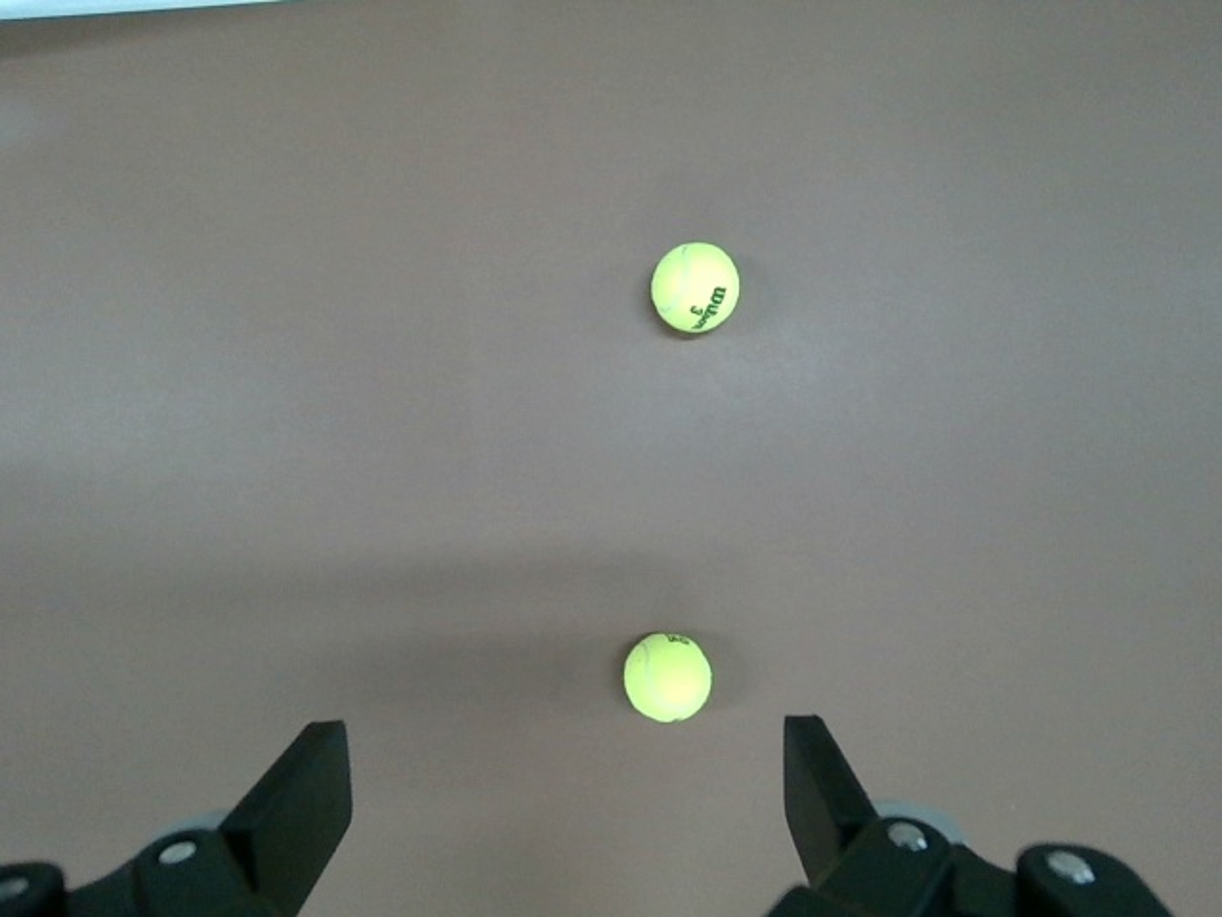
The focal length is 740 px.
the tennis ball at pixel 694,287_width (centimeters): 7
